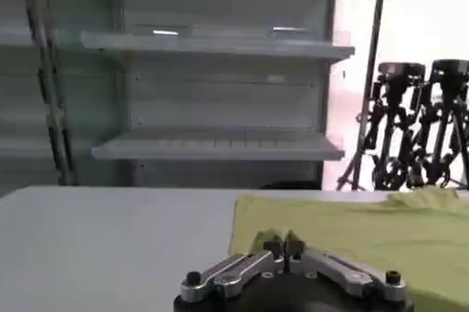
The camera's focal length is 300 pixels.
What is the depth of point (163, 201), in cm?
51.9
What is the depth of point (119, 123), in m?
1.31
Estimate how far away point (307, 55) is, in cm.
101.3
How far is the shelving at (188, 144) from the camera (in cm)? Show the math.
True span: about 87.4 cm
Opposite edges: (102, 144), (333, 144)
Apparent span = 333 - 102 = 231 px
Depth = focal length * true span / apparent span = 300 * 87.4 / 231 = 113.5 cm
